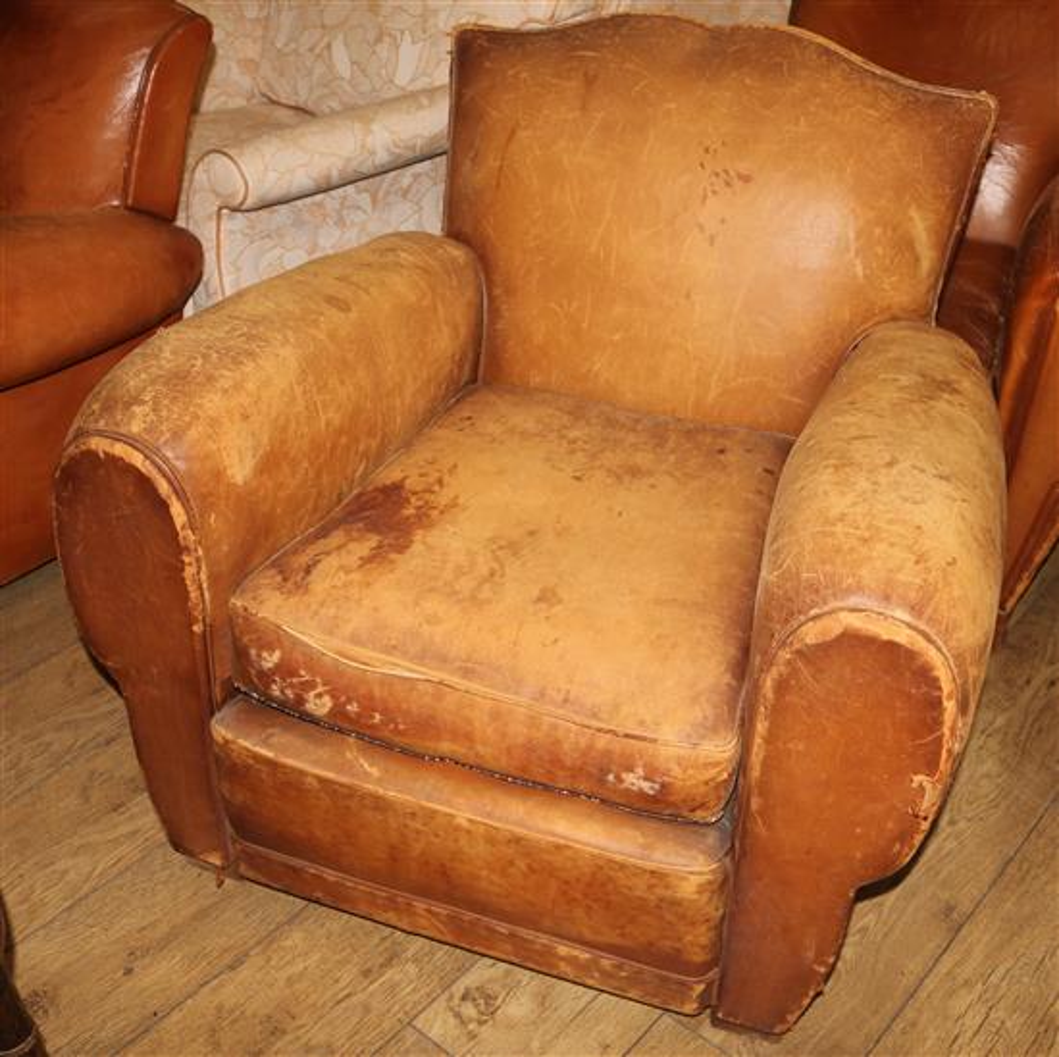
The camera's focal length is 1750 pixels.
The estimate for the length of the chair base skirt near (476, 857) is 0.50 meters.
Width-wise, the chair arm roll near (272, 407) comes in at 0.23 meters.
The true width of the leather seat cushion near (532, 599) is 0.49 meters.
